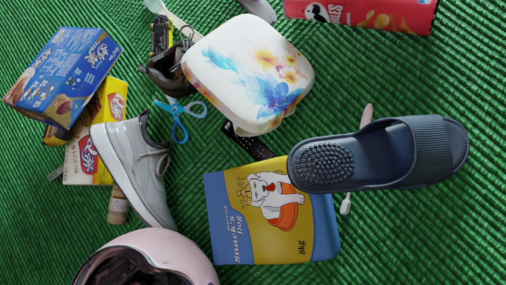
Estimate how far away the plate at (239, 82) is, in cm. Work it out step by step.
Opposite edges: (213, 30), (291, 115)
True size across the line of sight ≈ 18.7 cm
Apparent size = √((291 − 213)² + (115 − 30)²) = 115 px
Focal length ≈ 360 px
Distance = focal length × true size / apparent size = 360 × 18.7 / 115 = 58.5 cm
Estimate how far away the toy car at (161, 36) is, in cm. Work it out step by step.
Opposite edges: (160, 14), (159, 54)
True size across the line of sight ≈ 8.2 cm
Apparent size = √((160 − 159)² + (54 − 14)²) = 40 px
Distance = focal length × true size / apparent size = 360 × 8.2 / 40 = 73.8 cm
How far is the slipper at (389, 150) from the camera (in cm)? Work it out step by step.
Opposite edges: (286, 162), (469, 147)
True size across the line of sight ≈ 24.2 cm
Apparent size = √((469 − 286)² + (162 − 147)²) = 184 px
Distance = focal length × true size / apparent size = 360 × 24.2 / 184 = 47.3 cm
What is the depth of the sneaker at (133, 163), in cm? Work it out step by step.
Opposite edges: (109, 122), (177, 231)
True size across the line of sight ≈ 24.6 cm
Apparent size = √((177 − 109)² + (231 − 122)²) = 128 px
Distance = focal length × true size / apparent size = 360 × 24.6 / 128 = 69.2 cm
